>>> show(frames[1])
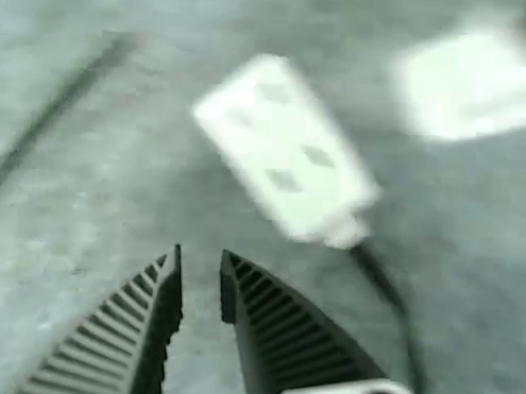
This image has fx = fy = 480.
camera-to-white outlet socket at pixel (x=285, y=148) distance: 14 centimetres
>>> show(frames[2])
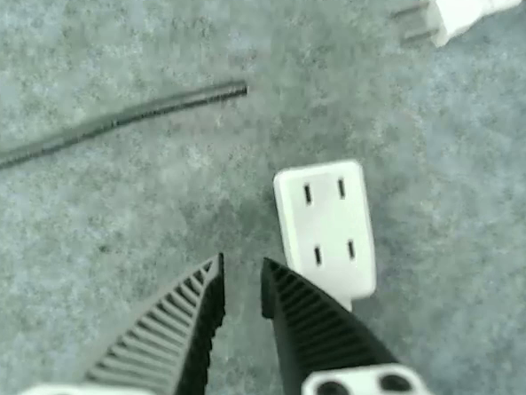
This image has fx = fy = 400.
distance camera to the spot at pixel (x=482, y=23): 18 centimetres
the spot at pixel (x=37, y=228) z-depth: 15 centimetres
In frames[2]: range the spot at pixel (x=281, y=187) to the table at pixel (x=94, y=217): 7 centimetres
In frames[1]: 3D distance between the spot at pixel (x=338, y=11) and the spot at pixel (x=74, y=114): 10 centimetres
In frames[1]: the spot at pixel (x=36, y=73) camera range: 17 centimetres
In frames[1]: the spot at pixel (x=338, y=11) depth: 16 centimetres
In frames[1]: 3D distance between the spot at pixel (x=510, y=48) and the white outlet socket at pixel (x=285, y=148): 8 centimetres
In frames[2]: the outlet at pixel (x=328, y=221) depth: 14 centimetres
